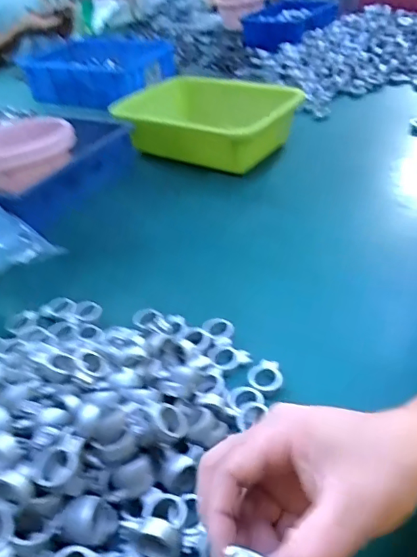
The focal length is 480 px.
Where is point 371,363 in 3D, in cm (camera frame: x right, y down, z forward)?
(17.6, 9.1, 52.7)

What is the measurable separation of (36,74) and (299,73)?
1.817 ft

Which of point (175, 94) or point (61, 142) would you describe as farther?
point (175, 94)

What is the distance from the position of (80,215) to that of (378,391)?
0.42 meters

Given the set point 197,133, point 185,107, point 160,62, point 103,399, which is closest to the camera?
point 103,399

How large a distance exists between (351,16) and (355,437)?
99.7 centimetres

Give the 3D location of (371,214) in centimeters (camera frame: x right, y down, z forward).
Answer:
(20.5, -8.0, 60.7)

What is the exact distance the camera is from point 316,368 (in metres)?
0.56

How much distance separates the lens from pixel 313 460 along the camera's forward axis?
0.23 meters

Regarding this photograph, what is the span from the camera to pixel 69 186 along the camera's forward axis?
63.8 cm

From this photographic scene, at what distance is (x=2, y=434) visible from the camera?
1.009 ft

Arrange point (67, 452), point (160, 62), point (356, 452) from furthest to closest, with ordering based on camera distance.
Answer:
point (160, 62), point (67, 452), point (356, 452)

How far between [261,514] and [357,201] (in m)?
0.46

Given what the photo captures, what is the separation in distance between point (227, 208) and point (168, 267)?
115 mm

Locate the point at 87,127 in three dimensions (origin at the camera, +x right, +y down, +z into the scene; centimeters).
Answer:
(-18.9, -23.6, 74.6)

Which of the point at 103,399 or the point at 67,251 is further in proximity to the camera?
the point at 67,251

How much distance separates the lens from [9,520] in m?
0.28

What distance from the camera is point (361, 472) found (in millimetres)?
218

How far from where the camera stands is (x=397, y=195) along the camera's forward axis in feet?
2.04

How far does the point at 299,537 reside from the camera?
21.0 centimetres

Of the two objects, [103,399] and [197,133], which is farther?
[197,133]

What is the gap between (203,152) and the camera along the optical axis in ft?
2.26

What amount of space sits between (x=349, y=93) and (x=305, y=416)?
2.571 ft
